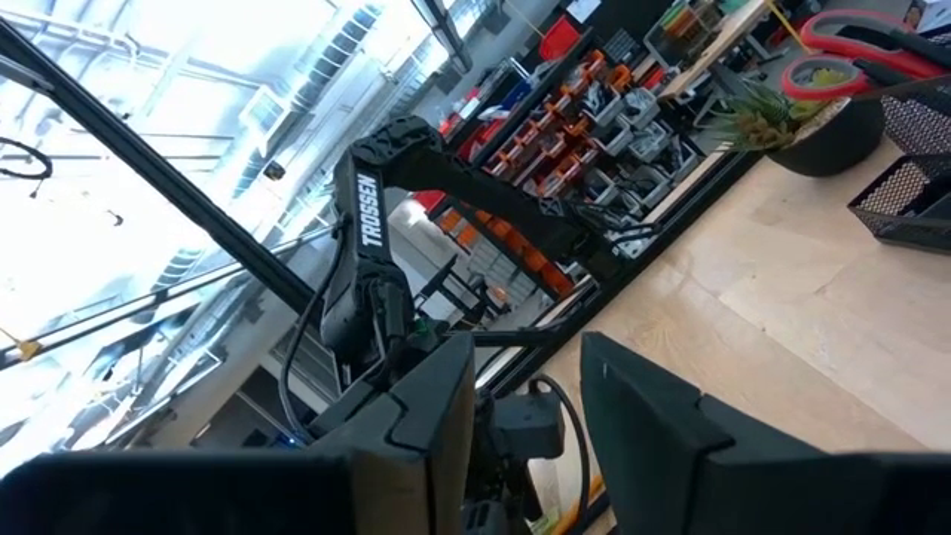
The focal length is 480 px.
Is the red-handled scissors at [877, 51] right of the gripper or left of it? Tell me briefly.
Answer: For the red-handled scissors at [877, 51], it's right.
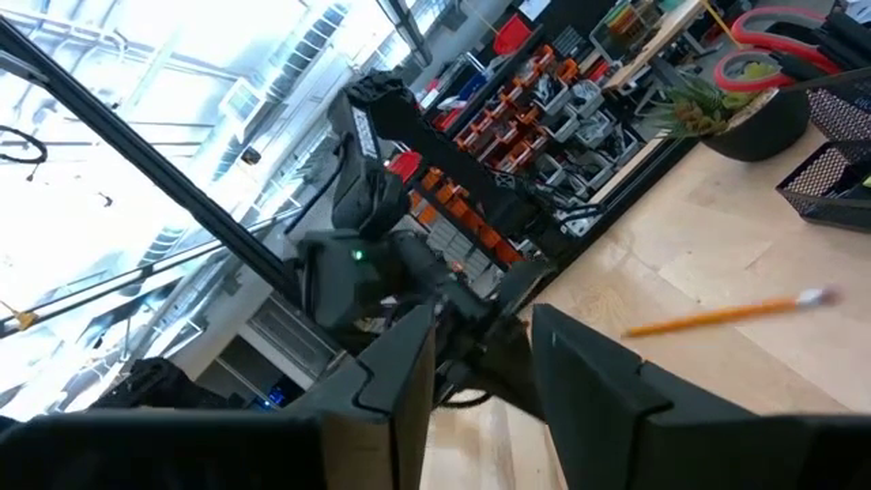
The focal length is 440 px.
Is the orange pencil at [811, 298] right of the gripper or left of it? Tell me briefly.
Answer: For the orange pencil at [811, 298], it's right.
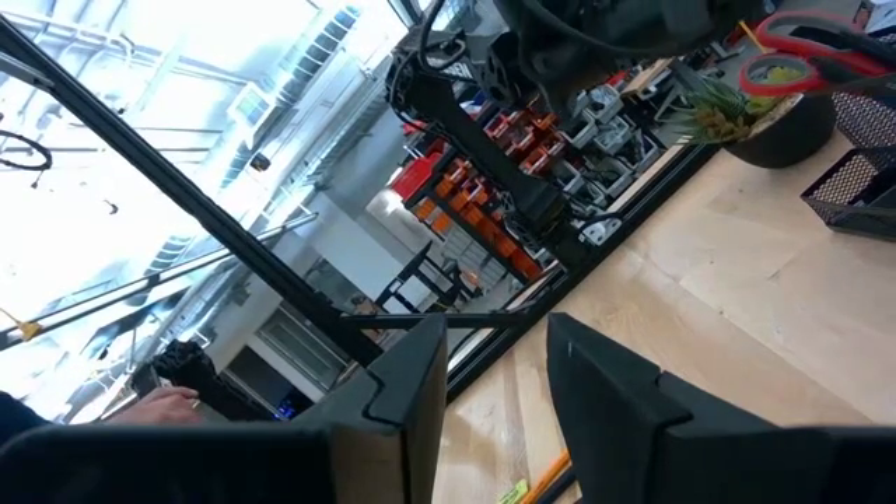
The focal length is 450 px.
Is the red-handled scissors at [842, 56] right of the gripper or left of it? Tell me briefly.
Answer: For the red-handled scissors at [842, 56], it's right.
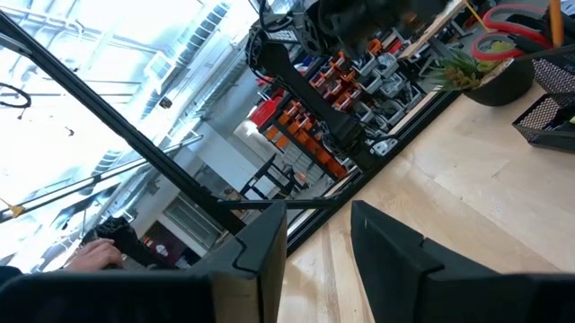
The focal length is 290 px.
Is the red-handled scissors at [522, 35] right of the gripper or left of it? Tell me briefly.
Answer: For the red-handled scissors at [522, 35], it's right.
